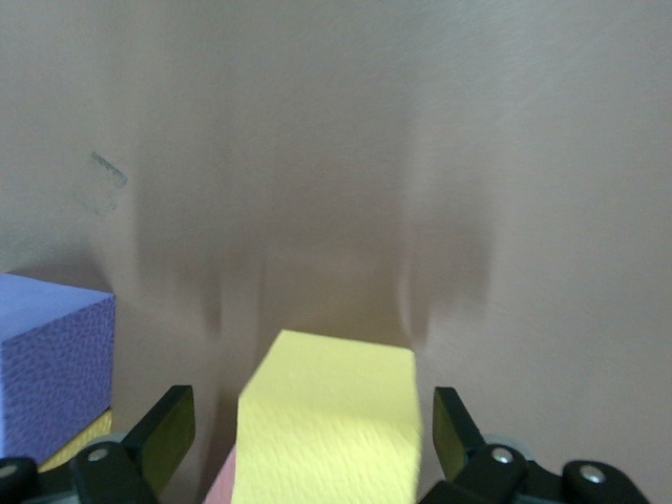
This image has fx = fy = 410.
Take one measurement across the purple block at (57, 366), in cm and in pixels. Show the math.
Actual size ≈ 7.3 cm
Endpoints: (57, 284), (57, 449)
Apparent size = 449 - 284 = 165 px
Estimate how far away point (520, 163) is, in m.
0.166
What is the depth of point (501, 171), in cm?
16.7
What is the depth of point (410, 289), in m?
0.179
